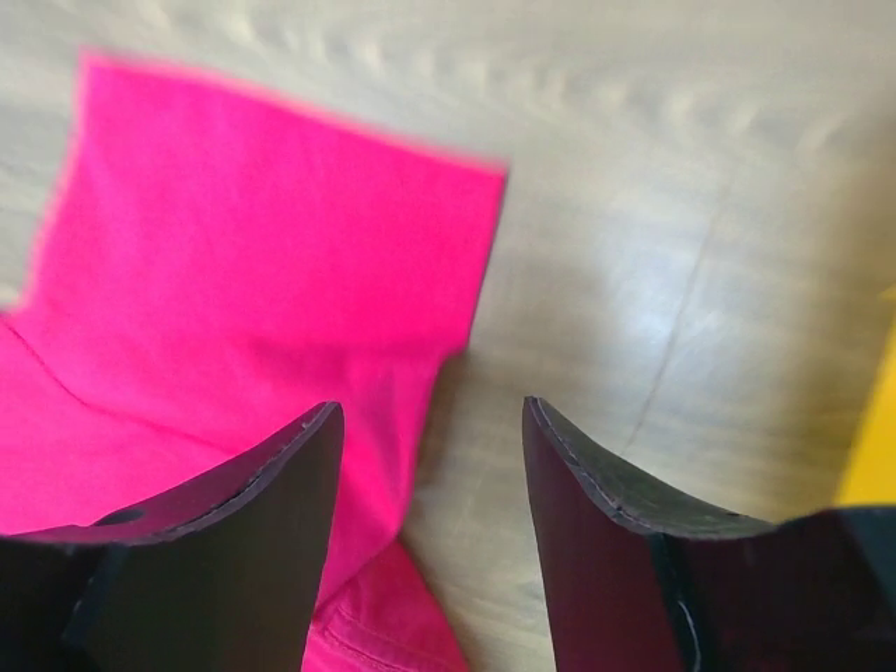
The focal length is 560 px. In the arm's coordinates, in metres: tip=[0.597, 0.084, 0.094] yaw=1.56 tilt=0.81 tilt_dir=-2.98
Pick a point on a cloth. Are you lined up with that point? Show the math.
Cloth: at (254, 259)
Spot straight below the gripper: (464, 379)
Offset right in the image ~ -0.082 m
Offset up in the image ~ 0.046 m
Image right, in the arm's axes = (cos(yaw), sin(yaw)) = (cos(1.56), sin(1.56)) = (0.011, 1.000)
Image up, in the arm's axes = (-sin(yaw), cos(yaw)) = (-1.000, 0.011)
Move = offset right * image right + offset up * image up = -0.082 * (0.011, 1.000) + 0.046 * (-1.000, 0.011) = (-0.047, -0.081) m
New position = tip + move = (0.597, 0.084) + (-0.047, -0.081) = (0.550, 0.003) m
Length of the move = sqrt((-0.047)**2 + (-0.081)**2) = 0.094 m
Lined up (within 0.02 m)? 0.094 >= 0.02, so no
